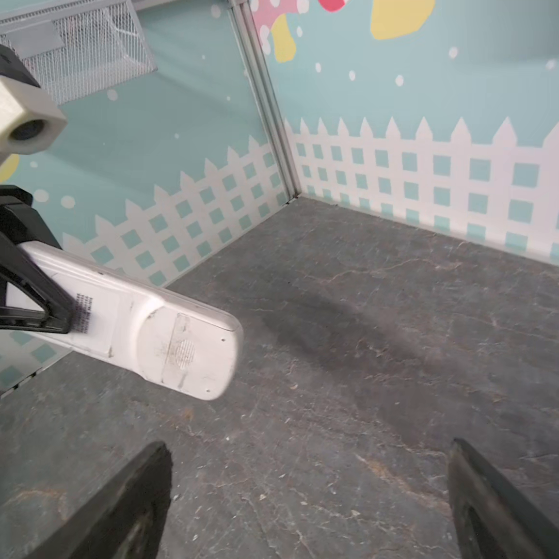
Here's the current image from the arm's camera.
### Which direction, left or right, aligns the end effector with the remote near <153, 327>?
Left!

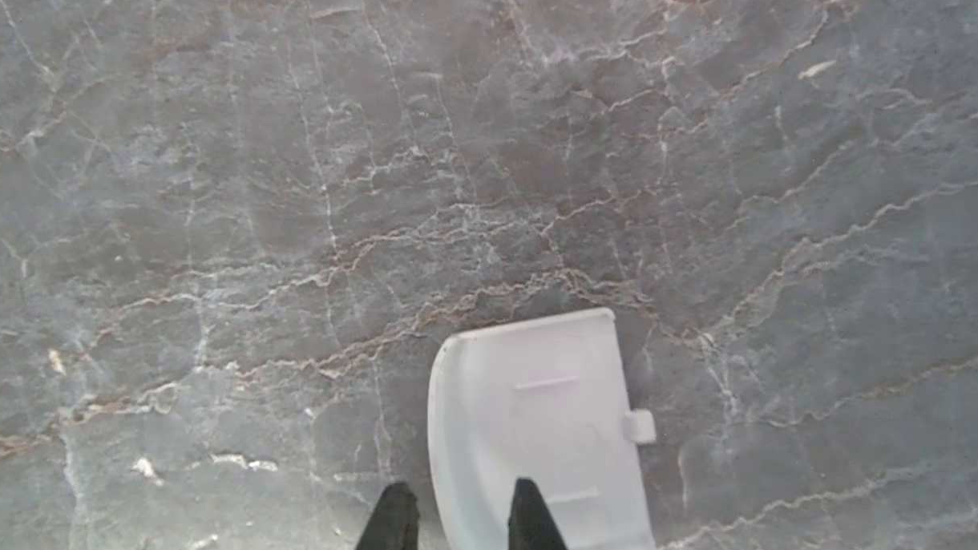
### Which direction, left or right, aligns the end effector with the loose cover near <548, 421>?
Right!

